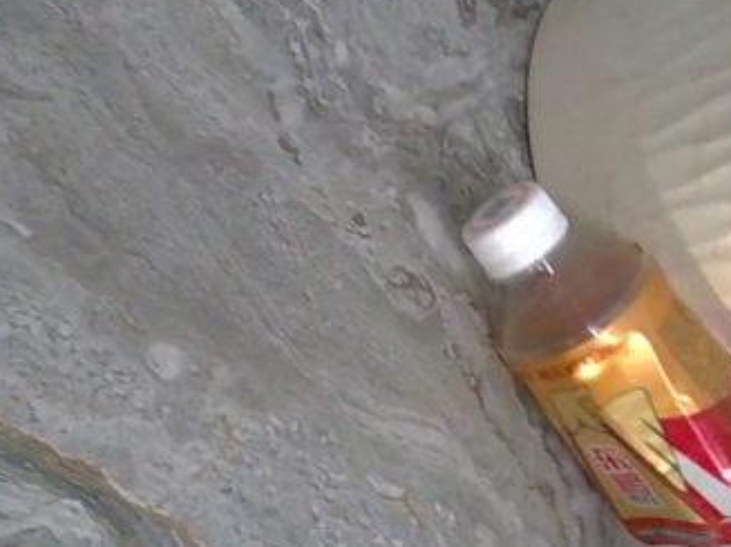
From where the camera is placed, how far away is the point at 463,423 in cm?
29.9

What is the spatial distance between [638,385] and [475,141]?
10.9 cm

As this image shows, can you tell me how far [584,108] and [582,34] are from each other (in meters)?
0.03

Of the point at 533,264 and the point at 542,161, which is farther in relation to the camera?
the point at 542,161

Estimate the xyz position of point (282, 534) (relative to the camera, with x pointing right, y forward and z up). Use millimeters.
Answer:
(-24, 248, -74)

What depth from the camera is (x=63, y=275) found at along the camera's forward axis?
0.737 ft

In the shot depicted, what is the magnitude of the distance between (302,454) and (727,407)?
0.14m

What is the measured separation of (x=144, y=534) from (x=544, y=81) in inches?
8.81

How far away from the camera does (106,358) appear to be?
0.744 ft

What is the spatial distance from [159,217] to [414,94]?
0.382 feet

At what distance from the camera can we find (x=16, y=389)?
211mm

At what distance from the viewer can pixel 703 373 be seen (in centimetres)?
28.5

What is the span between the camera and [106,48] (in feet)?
0.81

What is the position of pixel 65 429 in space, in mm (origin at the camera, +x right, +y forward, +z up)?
(-76, 216, -40)

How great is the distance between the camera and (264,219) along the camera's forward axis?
267 mm

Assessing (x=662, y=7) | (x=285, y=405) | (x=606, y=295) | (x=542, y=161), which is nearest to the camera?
(x=285, y=405)

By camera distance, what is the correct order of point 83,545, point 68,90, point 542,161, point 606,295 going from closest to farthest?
point 83,545, point 68,90, point 606,295, point 542,161

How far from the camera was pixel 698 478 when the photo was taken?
284 millimetres

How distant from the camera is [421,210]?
0.31 m

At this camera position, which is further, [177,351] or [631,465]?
[631,465]

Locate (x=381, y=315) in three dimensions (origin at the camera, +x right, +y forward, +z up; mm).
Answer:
(4, 287, -14)

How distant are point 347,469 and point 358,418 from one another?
0.64 inches
